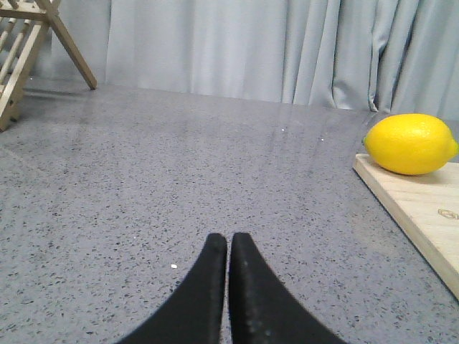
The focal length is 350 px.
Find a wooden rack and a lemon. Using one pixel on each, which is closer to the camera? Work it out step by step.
Wooden rack: pixel (39, 14), depth ≈ 49.9 cm
Lemon: pixel (409, 143), depth ≈ 36.3 cm
Comparison: 36.3 < 49.9
Answer: lemon
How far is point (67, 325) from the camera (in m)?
0.19
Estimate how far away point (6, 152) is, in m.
0.39
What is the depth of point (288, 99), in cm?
76.7
